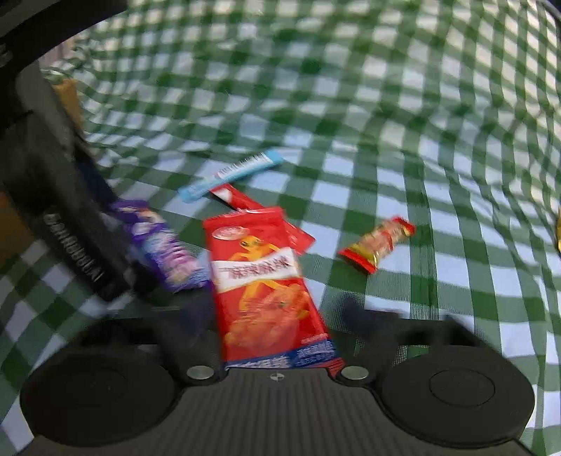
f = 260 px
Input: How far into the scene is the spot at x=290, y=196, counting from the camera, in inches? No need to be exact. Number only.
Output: 9
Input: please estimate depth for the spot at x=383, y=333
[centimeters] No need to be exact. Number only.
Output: 7
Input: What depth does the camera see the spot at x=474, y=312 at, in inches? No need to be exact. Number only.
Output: 6
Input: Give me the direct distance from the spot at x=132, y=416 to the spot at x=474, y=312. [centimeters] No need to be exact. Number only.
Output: 20
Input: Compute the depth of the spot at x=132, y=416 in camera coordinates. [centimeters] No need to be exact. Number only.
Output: 4
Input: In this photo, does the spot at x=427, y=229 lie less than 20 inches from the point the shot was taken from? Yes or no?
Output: yes
